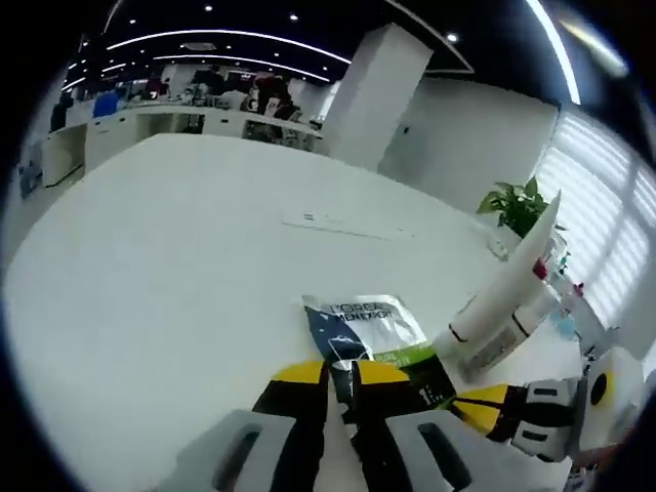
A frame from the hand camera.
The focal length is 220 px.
Operator: Measure the straight-line distance from point 190,155 to the potted plant at pixel 518,203. (in cm) Answer in JSON.
Robot: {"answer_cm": 109.1}
Operator: what is distance of the potted plant at pixel 518,203 to the camera
(in cm) Answer in JSON.
Robot: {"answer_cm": 62.5}
Operator: Which of the tall white tube at pixel 504,281 and the white table at pixel 174,256 is at the front, depth-wise? Answer in JSON.
Robot: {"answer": "tall white tube"}
Operator: In this picture, how far from the camera is the flat sachet at pixel 371,330, in cm? Answer in JSON.
Robot: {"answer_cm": 17.5}
Operator: Estimate the true distance between the tall white tube at pixel 504,281 and the white table at pixel 174,256. (in cm) Answer in JSON.
Robot: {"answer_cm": 28.5}
Operator: Point 375,162 is how far from the camera, in cm? Answer in JSON.
Robot: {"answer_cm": 245.7}
